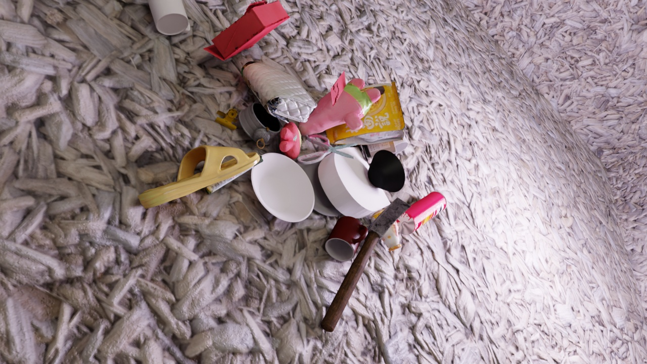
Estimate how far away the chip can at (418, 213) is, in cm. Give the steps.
Edges: (399, 229), (443, 196)
Real size parallel to the image plane ≈ 16.5 cm
Size in the image = √((443 - 399)² + (229 - 196)²) = 55 px
Focal length ≈ 460 px
Depth = focal length × real size / size in the image = 460 × 16.5 / 55 = 138.0 cm
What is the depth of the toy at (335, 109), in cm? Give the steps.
Edges: (357, 78), (309, 135)
Real size parallel to the image plane ≈ 20.1 cm
Size in the image = √((357 - 309)² + (135 - 78)²) = 75 px
Depth = focal length × real size / size in the image = 460 × 20.1 / 75 = 123.3 cm
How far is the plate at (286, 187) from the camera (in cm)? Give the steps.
Edges: (282, 154), (282, 220)
Real size parallel to the image plane ≈ 15.1 cm
Size in the image = 220 - 154 = 66 px
Depth = focal length × real size / size in the image = 460 × 15.1 / 66 = 105.2 cm
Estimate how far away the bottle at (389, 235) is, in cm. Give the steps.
Edges: (378, 210), (399, 248)
Real size parallel to the image plane ≈ 11.4 cm
Size in the image = √((399 - 378)² + (248 - 210)²) = 43 px
Depth = focal length × real size / size in the image = 460 × 11.4 / 43 = 122.0 cm
